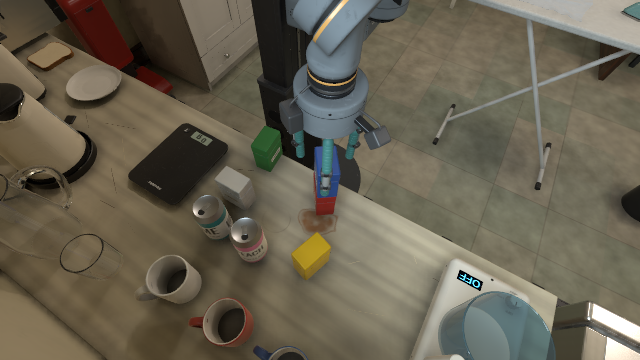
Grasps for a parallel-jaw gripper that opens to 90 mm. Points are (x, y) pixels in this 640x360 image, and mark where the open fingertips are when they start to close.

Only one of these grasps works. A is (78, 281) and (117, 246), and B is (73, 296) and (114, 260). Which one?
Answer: A

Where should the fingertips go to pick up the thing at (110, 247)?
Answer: [[83, 281], [115, 243]]

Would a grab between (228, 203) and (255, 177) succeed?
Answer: Yes

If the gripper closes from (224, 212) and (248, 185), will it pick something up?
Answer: No

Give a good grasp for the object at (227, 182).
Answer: [[215, 190], [254, 182]]

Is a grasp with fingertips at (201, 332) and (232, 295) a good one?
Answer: Yes

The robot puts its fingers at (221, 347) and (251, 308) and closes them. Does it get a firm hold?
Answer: Yes

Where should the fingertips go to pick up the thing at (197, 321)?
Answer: [[209, 344], [235, 297]]

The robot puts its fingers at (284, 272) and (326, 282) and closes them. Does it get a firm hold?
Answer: No

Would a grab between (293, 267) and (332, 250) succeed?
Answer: Yes

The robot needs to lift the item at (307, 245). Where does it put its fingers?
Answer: [[301, 239], [319, 273]]

